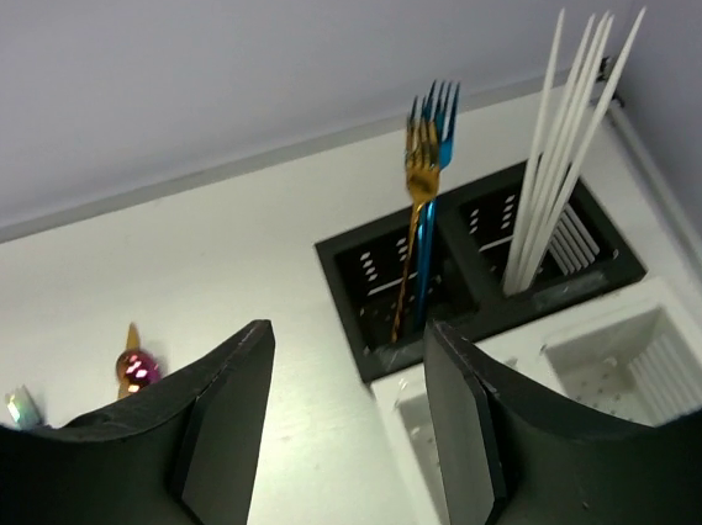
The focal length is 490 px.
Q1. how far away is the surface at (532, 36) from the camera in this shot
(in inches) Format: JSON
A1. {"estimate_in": 20.0}

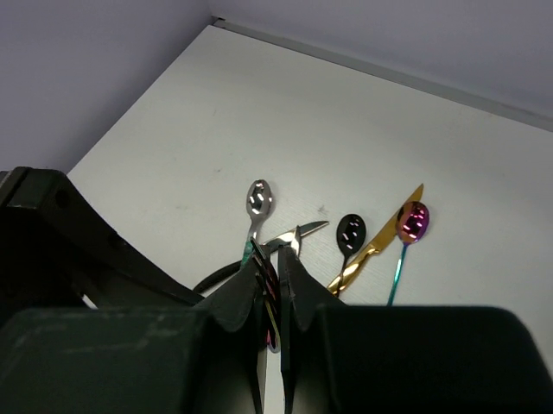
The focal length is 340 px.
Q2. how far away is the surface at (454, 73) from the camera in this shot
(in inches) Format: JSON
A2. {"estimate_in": 20.5}

